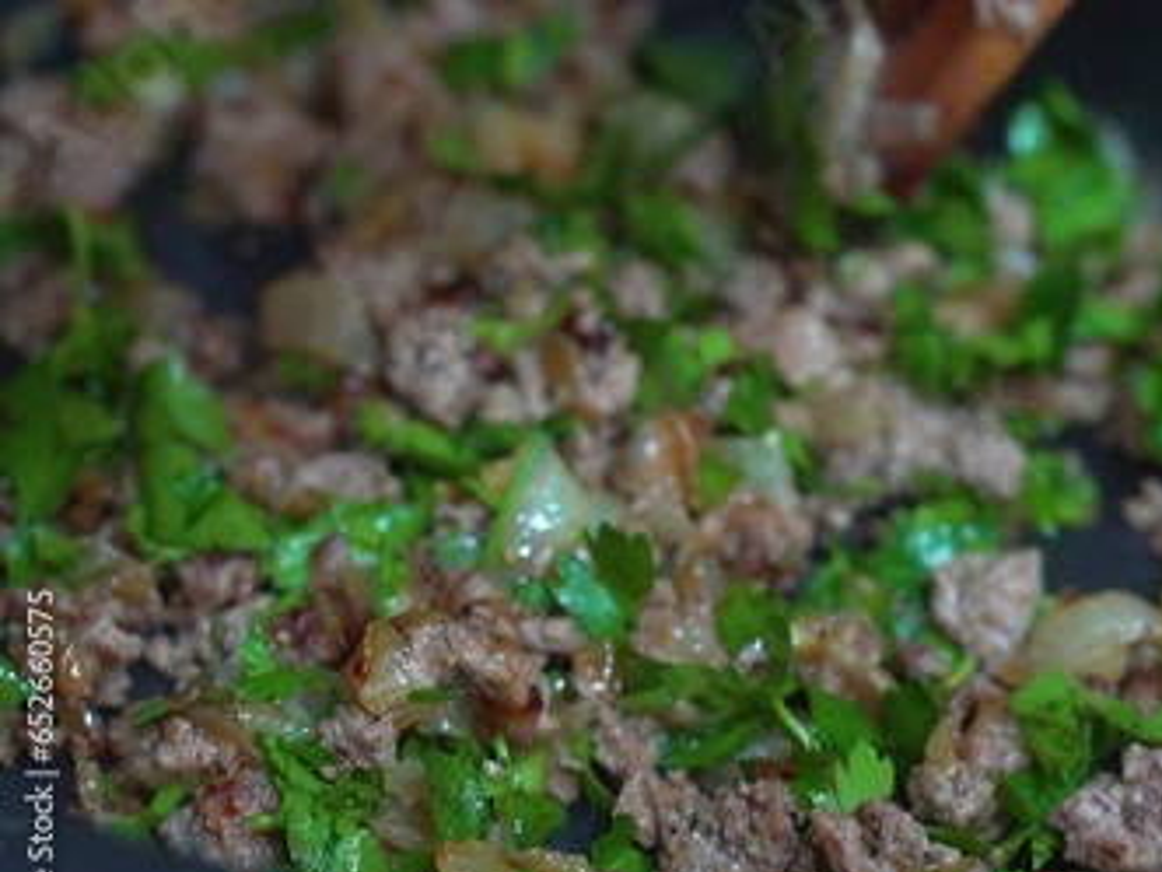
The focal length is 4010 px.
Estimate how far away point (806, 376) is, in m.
0.485
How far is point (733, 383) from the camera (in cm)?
48.2
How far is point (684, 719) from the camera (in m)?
0.447
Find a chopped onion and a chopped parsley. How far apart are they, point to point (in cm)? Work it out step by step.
Chopped onion: at (1086, 639), depth ≈ 46.3 cm
Chopped parsley: at (1086, 737), depth ≈ 44.7 cm
Gap across the image ≈ 1.0 cm
Depth gap = 46.3 - 44.7 = 1.6 cm
Straight-line distance = √(gap across the image² + depth gap²) = √(1.0² + 1.6²) = 1.9 cm
